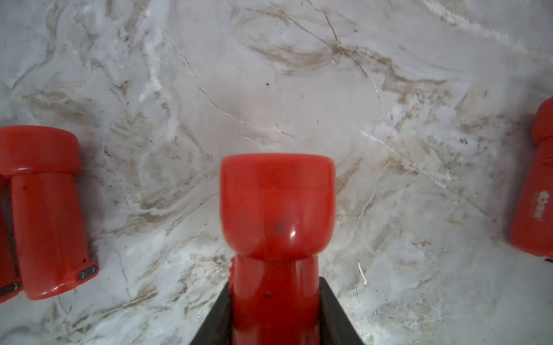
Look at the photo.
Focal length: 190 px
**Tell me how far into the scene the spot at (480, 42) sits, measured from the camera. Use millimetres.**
183 millimetres

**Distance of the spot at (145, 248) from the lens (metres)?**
0.172 metres

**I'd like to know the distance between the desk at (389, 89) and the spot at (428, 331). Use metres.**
0.201 metres

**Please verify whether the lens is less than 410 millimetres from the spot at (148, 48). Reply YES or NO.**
YES

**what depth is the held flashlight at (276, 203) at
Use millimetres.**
62 millimetres

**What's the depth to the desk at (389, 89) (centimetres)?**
18.1 centimetres

